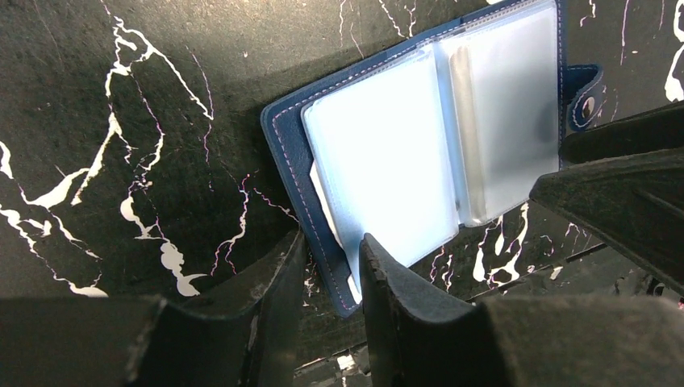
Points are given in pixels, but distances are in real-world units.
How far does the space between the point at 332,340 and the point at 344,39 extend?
15.5 centimetres

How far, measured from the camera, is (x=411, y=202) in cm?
16.3

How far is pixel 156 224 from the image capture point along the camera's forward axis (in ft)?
0.453

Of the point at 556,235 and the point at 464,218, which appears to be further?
the point at 556,235

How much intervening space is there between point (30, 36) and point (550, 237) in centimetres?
27.9

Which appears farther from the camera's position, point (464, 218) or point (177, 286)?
point (464, 218)

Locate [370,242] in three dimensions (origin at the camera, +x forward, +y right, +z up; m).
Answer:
(0.131, 0.013, -0.017)

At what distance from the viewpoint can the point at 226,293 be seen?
0.081 metres

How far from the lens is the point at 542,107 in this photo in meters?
0.170

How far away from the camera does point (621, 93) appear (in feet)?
0.671

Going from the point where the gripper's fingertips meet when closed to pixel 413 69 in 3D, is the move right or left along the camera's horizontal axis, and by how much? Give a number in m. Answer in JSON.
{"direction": "right", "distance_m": 0.034}

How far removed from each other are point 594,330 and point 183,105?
131mm

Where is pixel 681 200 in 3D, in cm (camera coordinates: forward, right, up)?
(11.7, 11.7, -0.1)

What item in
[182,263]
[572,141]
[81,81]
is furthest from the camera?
[572,141]

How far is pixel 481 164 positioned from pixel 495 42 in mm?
55

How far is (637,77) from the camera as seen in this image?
20.5 cm

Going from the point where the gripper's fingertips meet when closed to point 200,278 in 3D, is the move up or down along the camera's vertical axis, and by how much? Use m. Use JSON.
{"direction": "down", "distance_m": 0.018}

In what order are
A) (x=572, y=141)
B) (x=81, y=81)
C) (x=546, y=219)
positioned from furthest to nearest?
(x=546, y=219)
(x=572, y=141)
(x=81, y=81)

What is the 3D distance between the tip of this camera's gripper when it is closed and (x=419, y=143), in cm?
5.7

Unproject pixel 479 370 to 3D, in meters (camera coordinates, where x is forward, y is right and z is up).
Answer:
(0.034, 0.014, -0.017)

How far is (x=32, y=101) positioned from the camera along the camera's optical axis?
110 mm

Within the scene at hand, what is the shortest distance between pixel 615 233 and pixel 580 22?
11.1cm

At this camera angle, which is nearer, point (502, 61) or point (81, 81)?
point (81, 81)

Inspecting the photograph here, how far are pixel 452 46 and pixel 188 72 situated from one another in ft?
0.338

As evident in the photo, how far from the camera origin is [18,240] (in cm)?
12.3

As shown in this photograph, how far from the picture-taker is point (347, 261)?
157mm

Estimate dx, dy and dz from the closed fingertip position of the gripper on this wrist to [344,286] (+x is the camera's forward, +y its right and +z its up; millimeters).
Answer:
(11, 6, -24)
